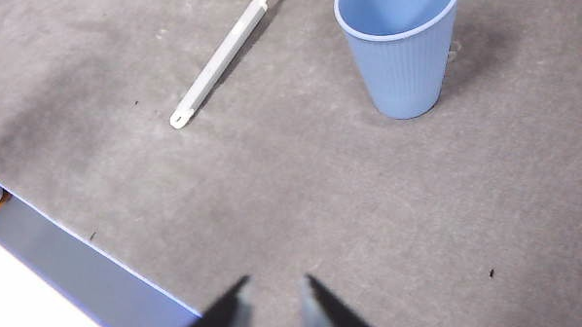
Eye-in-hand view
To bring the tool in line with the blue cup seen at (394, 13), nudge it right.
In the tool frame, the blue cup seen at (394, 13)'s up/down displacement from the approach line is 8.5 centimeters up.
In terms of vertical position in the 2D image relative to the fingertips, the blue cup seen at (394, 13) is further up.
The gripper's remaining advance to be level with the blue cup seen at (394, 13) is 26.1 centimeters.
